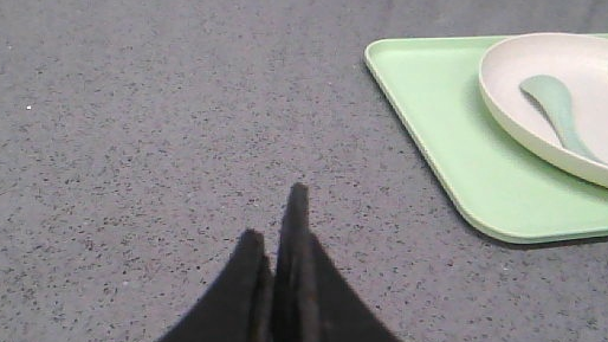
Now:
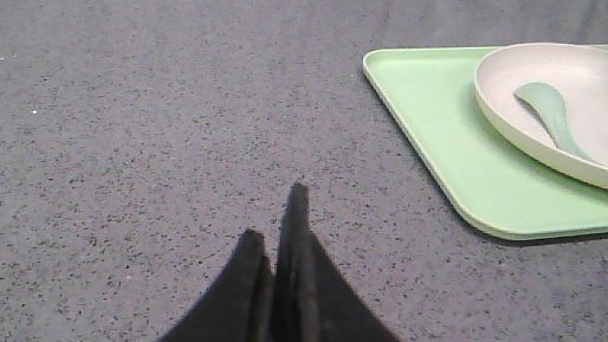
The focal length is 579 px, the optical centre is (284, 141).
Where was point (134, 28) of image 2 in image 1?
[131, 17]
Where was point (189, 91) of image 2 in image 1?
[188, 84]
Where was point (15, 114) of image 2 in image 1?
[10, 109]
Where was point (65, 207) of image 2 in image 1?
[61, 209]
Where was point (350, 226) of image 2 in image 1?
[351, 228]
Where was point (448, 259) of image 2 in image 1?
[451, 263]
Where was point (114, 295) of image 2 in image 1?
[110, 302]
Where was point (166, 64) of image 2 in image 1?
[164, 55]
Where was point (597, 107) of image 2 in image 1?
[605, 100]
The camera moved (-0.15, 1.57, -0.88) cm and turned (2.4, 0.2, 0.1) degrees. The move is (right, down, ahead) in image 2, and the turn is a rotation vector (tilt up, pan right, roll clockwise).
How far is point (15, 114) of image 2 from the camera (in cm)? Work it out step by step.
Match in image 1: (10, 109)
Lens distortion: small
With the camera's turn undone = (10, 109) rotated by (-2.4, -0.2, -0.1) degrees = (8, 134)
Disparity in y = 134 − 114 = 20 px
Pixels from centre = 134 − 141 = -7 px
Depth = (focal length × move down − pixels from centre × move ahead) / disparity = (579 × 1.57 − (-7) × (-0.88)) / 20 = (909.03 − 6.16) / 20 = 902.87 / 20 = 45.1 cm
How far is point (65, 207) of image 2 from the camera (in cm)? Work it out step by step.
Match in image 1: (61, 209)
Lens distortion: small
With the camera's turn undone = (61, 209) rotated by (-2.4, -0.2, -0.1) degrees = (58, 234)
Disparity in y = 234 − 207 = 27 px
Pixels from centre = 234 − 141 = 93 px
Depth = (focal length × move down − pixels from centre × move ahead) / disparity = (579 × 1.57 − 93 × (-0.88)) / 27 = (909.03 − (-81.84)) / 27 = 990.87 / 27 = 36.7 cm
